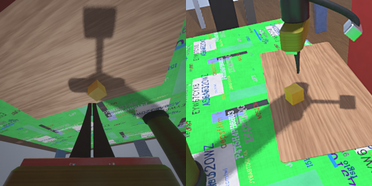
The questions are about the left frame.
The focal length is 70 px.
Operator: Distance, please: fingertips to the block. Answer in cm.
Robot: 3.9
